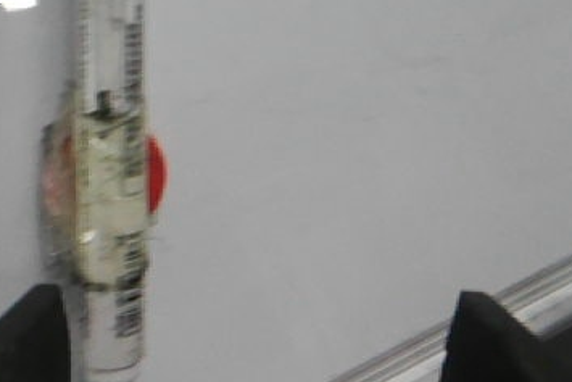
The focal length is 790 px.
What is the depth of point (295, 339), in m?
0.231
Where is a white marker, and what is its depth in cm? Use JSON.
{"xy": [110, 153], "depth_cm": 18.1}
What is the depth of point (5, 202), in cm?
19.9
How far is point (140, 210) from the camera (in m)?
0.185
